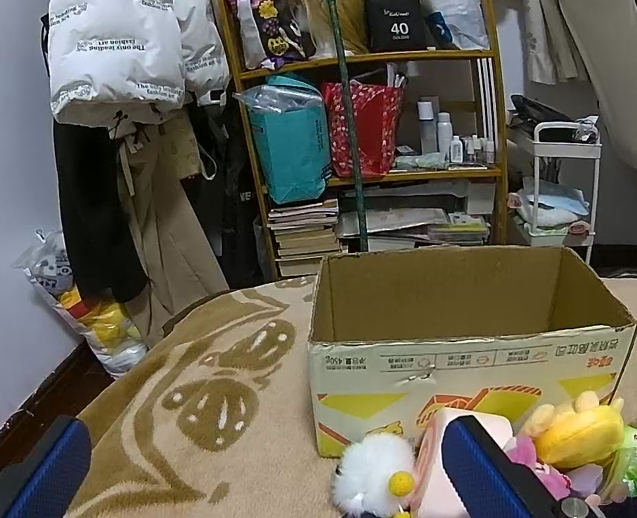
Depth estimate for the point at (x=107, y=293), please. Roughly is fine.
991 mm.
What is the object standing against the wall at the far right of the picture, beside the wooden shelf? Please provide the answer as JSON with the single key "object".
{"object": "white tiered cart"}
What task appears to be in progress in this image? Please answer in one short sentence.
The gripper appears to be sorting soft toys into or out of a box.
Of the open cardboard box at (x=470, y=345) and the crowded wooden shelf at (x=420, y=57), which lies nearer to the camera?
The open cardboard box.
How long would a straight line from the patterned blanket at (x=205, y=399) to the white fluffy toy at (x=372, y=474) be? Roughly is fine.
218 mm.
Is the yellow plush at (x=578, y=426) located more distant from the camera compared to the patterned blanket at (x=205, y=399)?
No.
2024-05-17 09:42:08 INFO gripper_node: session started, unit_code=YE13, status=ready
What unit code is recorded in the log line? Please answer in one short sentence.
The recorded unit code is YE13.
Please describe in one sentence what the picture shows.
The picture shows an open cardboard box and several soft toys on a brown patterned blanket, with hanging clothes, a crowded shelf and a small white cart in the background.
